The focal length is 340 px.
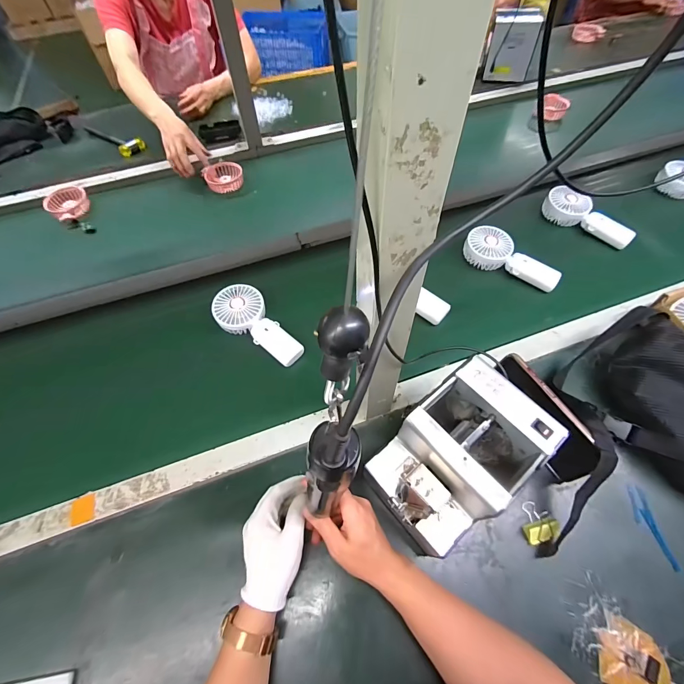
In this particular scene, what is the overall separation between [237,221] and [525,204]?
0.65m

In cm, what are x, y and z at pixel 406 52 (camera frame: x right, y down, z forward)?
(2.5, -11.4, 13.4)

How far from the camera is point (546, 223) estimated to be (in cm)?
74.4

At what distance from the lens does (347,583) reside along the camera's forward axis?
0.42m

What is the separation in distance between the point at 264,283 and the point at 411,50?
24.60 inches

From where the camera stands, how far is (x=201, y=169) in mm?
795

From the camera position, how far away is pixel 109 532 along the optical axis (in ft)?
1.46

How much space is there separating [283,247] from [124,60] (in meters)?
0.61

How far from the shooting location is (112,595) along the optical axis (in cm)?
41.0

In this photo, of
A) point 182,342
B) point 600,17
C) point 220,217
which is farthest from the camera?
point 600,17

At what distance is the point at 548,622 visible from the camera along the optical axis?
386 millimetres

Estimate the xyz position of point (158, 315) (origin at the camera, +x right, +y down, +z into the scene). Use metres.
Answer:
(-0.382, -0.056, 0.712)

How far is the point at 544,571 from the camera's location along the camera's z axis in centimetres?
41.0

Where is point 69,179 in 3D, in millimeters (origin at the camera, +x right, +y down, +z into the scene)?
(-658, -393, 826)

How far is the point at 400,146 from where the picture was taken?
16.6 centimetres

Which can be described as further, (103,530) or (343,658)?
(103,530)

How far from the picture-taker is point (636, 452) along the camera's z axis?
0.47 meters

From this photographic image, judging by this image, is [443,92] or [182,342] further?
[182,342]

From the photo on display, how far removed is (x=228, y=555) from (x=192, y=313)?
0.47m

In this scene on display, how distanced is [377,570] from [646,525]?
349 millimetres

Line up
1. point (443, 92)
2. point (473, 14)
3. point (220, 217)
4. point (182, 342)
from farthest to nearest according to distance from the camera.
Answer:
1. point (220, 217)
2. point (182, 342)
3. point (443, 92)
4. point (473, 14)

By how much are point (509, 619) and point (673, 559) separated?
0.22 meters
